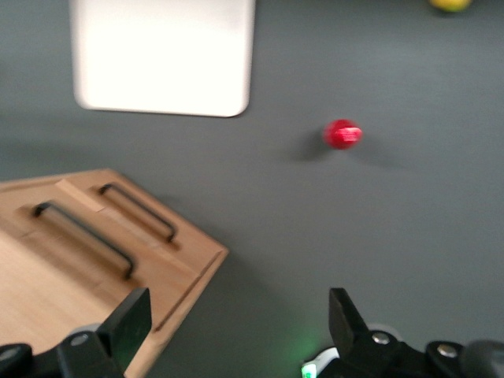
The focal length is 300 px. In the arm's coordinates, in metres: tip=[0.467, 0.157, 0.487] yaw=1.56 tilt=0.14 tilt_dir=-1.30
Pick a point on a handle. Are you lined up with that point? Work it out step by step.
Handle: at (41, 208)
Where the gripper would land: (284, 174)
Error right in the image: about -0.350 m
Error up in the image: about -0.018 m
Image right, in the arm's axes = (cos(yaw), sin(yaw)) = (cos(1.56), sin(1.56)) = (0.011, 1.000)
Image up, in the arm's axes = (-sin(yaw), cos(yaw)) = (-1.000, 0.011)
Move = error right * image right + error up * image up = -0.350 * (0.011, 1.000) + (-0.018) * (-1.000, 0.011) = (0.014, -0.350) m
New position = tip + move = (0.467, 0.157) + (0.014, -0.350) = (0.481, -0.193) m
Length of the move = sqrt(0.014^2 + (-0.350)^2) = 0.350 m
Lined up (within 0.02 m)? 0.350 >= 0.02, so no
